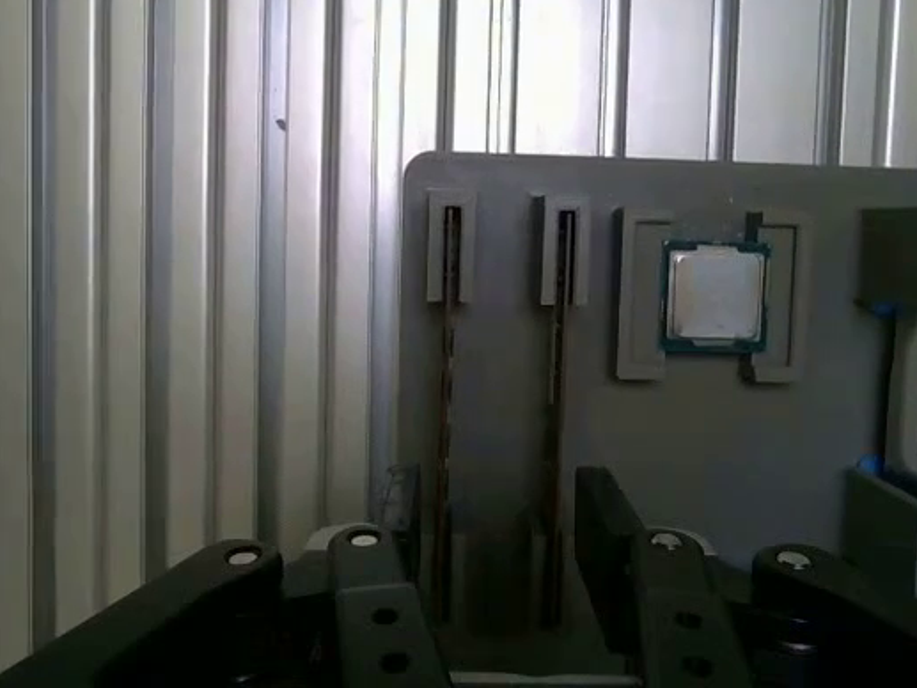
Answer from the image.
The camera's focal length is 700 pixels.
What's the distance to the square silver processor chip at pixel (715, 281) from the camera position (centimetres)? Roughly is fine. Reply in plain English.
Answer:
The depth is 23 centimetres.
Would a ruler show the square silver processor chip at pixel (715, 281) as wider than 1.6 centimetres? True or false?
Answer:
True
